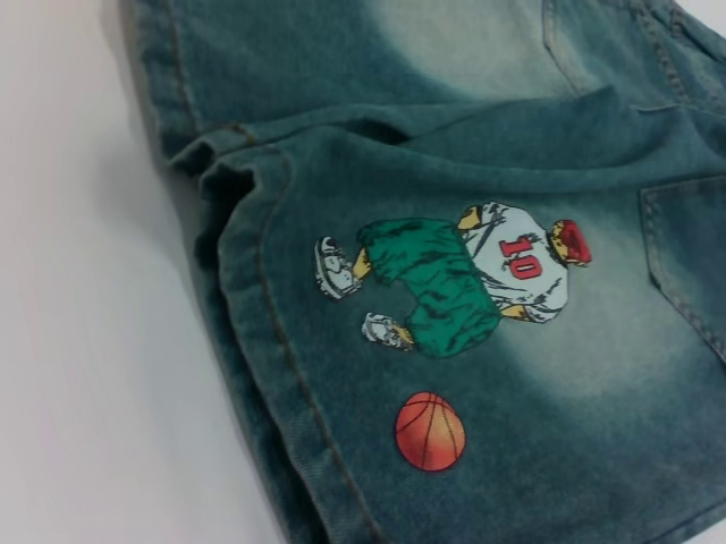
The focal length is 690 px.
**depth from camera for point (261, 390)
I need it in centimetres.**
approx. 21.9 cm

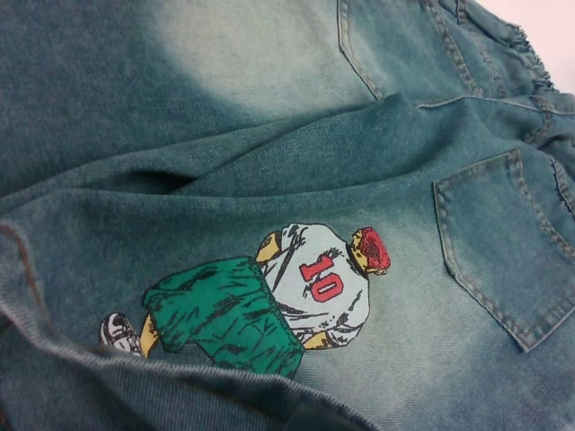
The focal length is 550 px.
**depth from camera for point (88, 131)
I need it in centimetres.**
approx. 21.4 cm

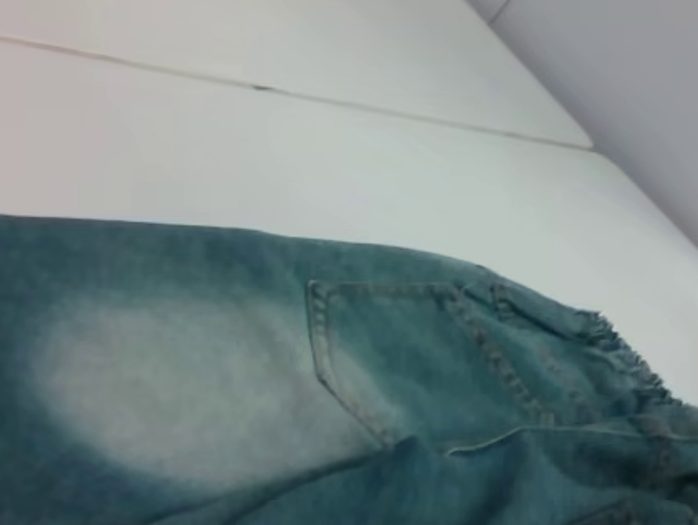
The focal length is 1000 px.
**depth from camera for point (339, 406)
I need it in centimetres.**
approx. 39.9 cm

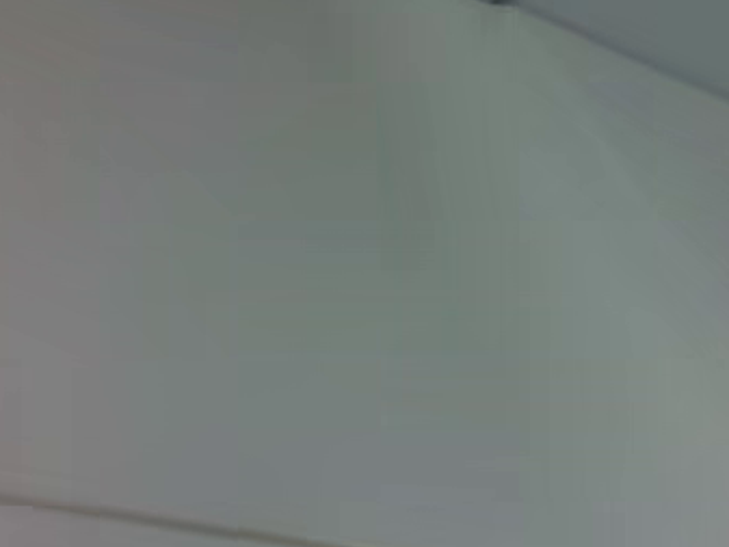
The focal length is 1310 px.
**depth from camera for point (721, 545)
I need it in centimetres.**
approx. 52.8 cm

